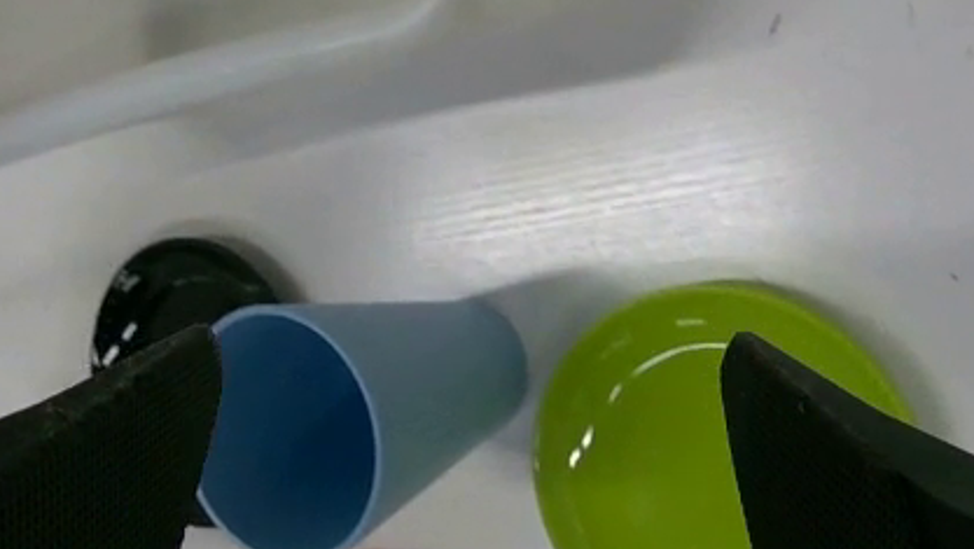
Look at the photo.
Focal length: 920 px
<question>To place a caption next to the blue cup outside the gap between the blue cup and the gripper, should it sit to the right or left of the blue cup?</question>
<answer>Left.</answer>
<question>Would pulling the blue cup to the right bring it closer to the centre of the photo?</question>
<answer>Yes.</answer>
